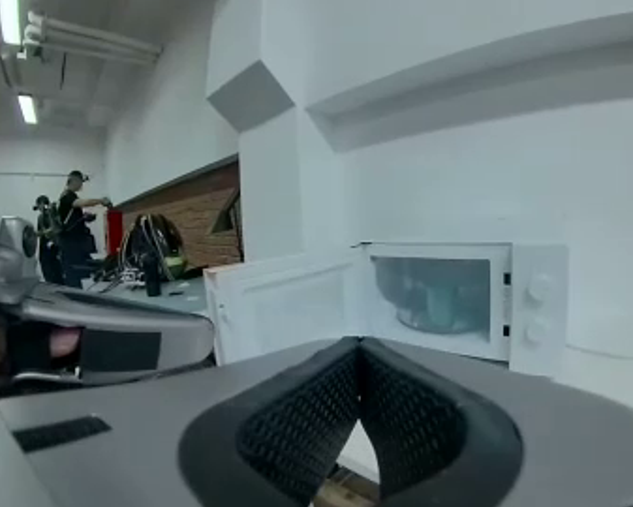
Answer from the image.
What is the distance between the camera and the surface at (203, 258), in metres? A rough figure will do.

about 2.02 metres

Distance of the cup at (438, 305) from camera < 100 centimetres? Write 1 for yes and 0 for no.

1

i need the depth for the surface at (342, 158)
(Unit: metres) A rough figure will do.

about 1.05 metres

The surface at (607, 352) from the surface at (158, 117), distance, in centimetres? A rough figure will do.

about 299 centimetres

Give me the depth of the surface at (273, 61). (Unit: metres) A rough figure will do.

about 0.84 metres

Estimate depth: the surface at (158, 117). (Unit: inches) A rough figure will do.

about 86 inches

